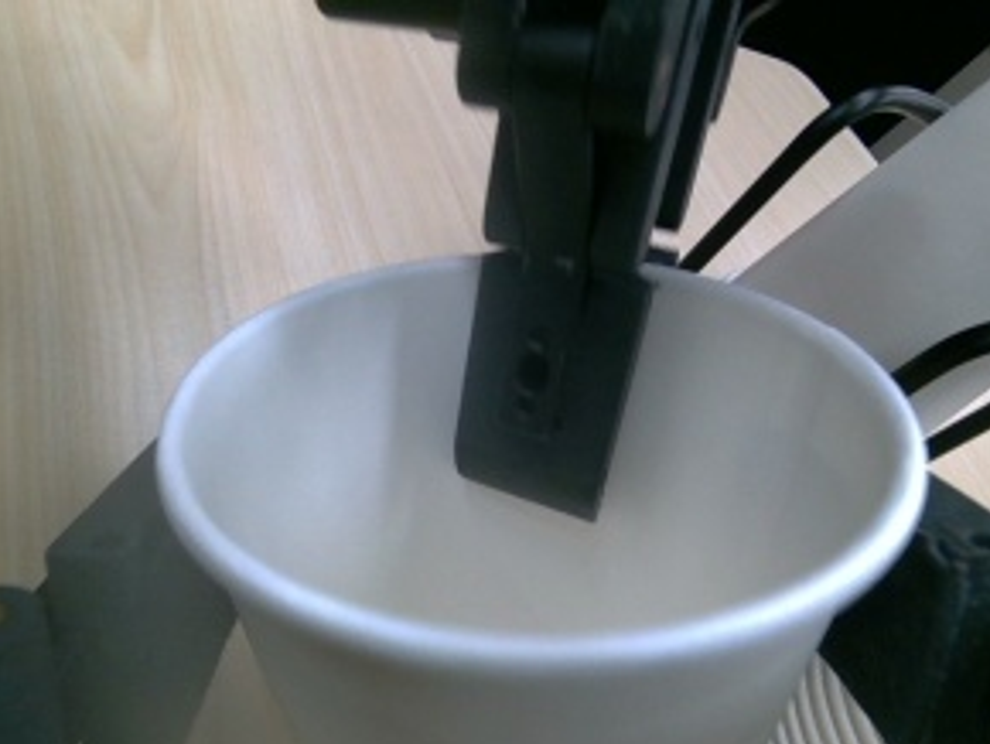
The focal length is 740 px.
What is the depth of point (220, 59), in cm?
29.5
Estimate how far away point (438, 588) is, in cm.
10.3
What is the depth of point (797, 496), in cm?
7.9
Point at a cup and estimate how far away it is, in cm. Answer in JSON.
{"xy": [530, 663], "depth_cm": 4.8}
